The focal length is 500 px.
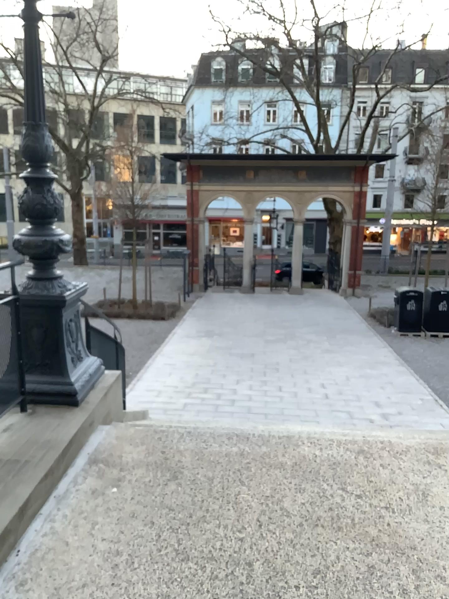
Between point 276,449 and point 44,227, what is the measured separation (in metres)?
2.13

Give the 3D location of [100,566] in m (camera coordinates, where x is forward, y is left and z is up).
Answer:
(2.18, 0.53, -1.19)

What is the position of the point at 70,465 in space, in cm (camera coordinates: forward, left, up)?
(292, 89, -101)

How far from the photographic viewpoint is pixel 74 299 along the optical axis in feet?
12.0

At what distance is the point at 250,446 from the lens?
10.6 ft

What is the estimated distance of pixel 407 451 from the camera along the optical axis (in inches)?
126

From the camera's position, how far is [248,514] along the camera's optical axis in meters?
2.54

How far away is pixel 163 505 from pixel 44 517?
59 centimetres

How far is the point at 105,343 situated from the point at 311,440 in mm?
2296

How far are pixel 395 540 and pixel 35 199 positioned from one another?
2.93 metres

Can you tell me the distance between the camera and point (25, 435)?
2.98 m

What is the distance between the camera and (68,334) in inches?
141

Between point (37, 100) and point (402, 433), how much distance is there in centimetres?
333

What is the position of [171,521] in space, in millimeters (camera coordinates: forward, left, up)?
(2475, 261, -1128)

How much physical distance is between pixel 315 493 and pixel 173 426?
1.15 meters

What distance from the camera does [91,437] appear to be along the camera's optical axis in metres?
3.32

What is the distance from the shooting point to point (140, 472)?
2906 millimetres

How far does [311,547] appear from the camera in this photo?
232cm
